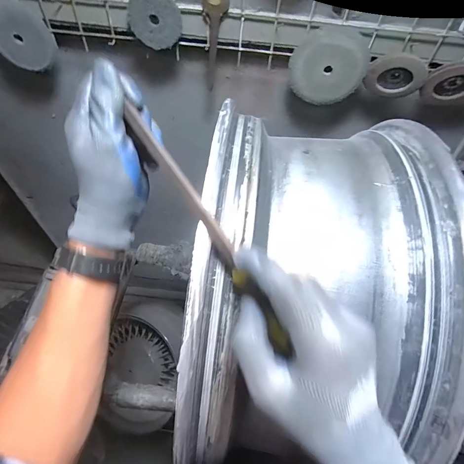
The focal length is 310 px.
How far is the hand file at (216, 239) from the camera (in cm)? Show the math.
Opposite edges: (125, 98), (291, 357)
True size ≈ 25.7 cm
Size in pixels = √((291 - 125)² + (357 - 98)²) = 308 px
Depth = focal length · true size / size in pixels = 310 · 25.7 / 308 = 25.9 cm
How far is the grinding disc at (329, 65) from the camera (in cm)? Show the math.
Opposite edges: (288, 64), (368, 64)
True size ≈ 13.9 cm
Size in pixels = 368 - 288 = 80 px
Depth = focal length · true size / size in pixels = 310 · 13.9 / 80 = 53.9 cm
